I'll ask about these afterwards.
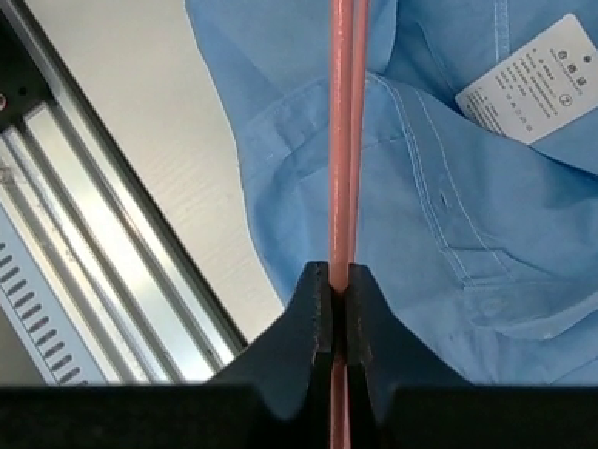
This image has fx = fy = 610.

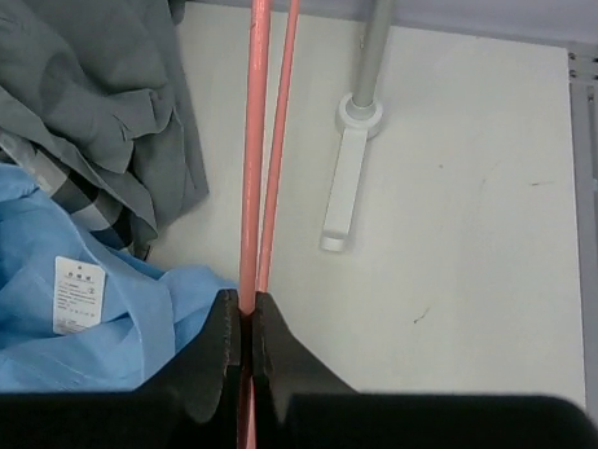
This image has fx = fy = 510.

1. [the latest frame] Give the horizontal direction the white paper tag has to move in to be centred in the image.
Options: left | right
right
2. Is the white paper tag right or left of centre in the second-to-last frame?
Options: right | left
right
